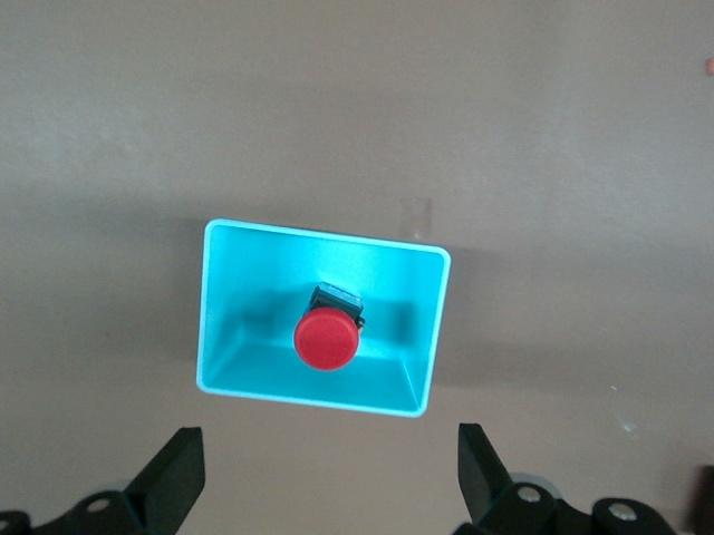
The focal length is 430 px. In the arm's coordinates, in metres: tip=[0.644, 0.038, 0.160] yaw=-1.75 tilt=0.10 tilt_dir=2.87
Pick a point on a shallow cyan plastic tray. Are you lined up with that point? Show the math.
Shallow cyan plastic tray: at (263, 270)
Where the gripper would land: (345, 340)
Gap right in the image ≈ -0.065 m
Gap up in the image ≈ 0.032 m
Image right, in the arm's axes = (cos(yaw), sin(yaw)) = (cos(-1.75), sin(-1.75)) = (-0.178, -0.984)
Image up, in the arm's axes = (-sin(yaw), cos(yaw)) = (0.984, -0.178)
Move = gap right * image right + gap up * image up = -0.065 * (-0.178, -0.984) + 0.032 * (0.984, -0.178) = (0.043, 0.058) m
New position = tip + move = (0.644, 0.038) + (0.043, 0.058) = (0.687, 0.096) m
Length of the move = sqrt(0.043^2 + 0.058^2) = 0.072 m
Lined up (within 0.02 m)? 0.072 >= 0.02, so no
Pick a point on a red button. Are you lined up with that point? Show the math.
Red button: at (326, 333)
Where the gripper would land: (345, 340)
Gap right in the image ≈ -0.011 m
Gap up in the image ≈ 0.004 m
Image right, in the arm's axes = (cos(yaw), sin(yaw)) = (cos(-1.75), sin(-1.75)) = (-0.178, -0.984)
Image up, in the arm's axes = (-sin(yaw), cos(yaw)) = (0.984, -0.178)
Move = gap right * image right + gap up * image up = -0.011 * (-0.178, -0.984) + 0.004 * (0.984, -0.178) = (0.006, 0.010) m
New position = tip + move = (0.644, 0.038) + (0.006, 0.010) = (0.650, 0.048) m
Length of the move = sqrt(0.006^2 + 0.010^2) = 0.012 m
Lined up (within 0.02 m)? 0.012 < 0.02, so yes
